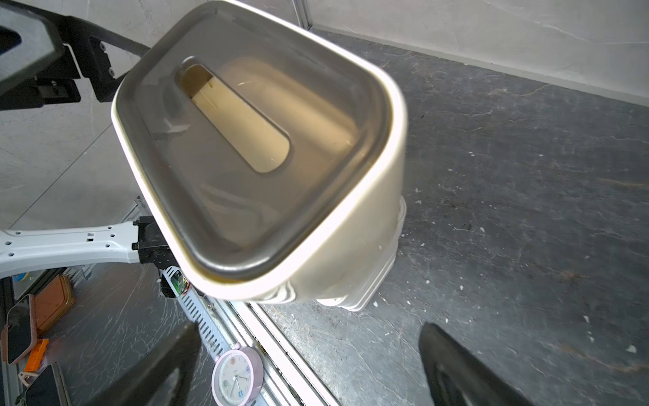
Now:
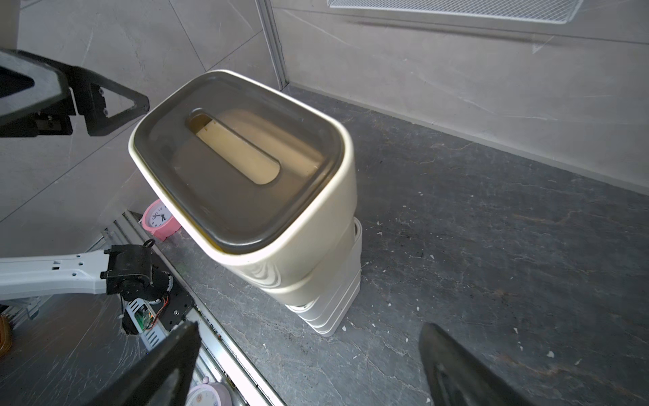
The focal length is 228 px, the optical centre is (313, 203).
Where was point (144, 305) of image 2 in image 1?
[178, 270]
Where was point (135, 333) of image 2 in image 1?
[172, 296]
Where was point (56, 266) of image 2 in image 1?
[90, 238]
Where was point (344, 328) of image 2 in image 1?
[375, 303]
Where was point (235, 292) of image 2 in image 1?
hidden
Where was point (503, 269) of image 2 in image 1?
[576, 247]
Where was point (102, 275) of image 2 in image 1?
[134, 246]
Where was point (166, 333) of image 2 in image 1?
[200, 298]
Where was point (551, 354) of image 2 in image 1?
[632, 349]
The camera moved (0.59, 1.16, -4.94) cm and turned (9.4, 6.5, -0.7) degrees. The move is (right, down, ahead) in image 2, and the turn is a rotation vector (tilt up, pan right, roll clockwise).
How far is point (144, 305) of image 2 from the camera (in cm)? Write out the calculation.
Same point in image 1: (178, 270)
Lens distortion: small, but non-square pixels can throw off triangulation
Depth ≈ 51.0 cm
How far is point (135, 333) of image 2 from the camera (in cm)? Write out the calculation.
Same point in image 1: (172, 296)
Lens distortion: small, but non-square pixels can throw off triangulation
Depth ≈ 49.2 cm
